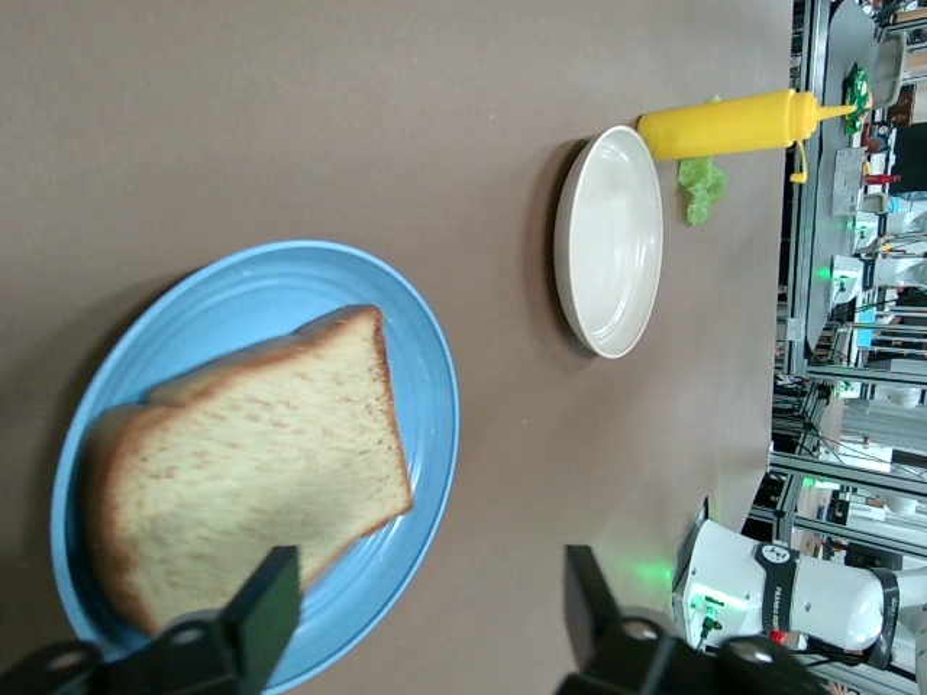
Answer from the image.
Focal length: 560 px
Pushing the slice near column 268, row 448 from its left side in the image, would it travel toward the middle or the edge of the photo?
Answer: The middle
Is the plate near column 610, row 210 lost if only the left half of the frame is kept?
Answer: Yes
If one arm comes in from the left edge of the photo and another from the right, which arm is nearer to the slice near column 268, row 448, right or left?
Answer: Left
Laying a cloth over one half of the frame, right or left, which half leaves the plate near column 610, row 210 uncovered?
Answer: Left
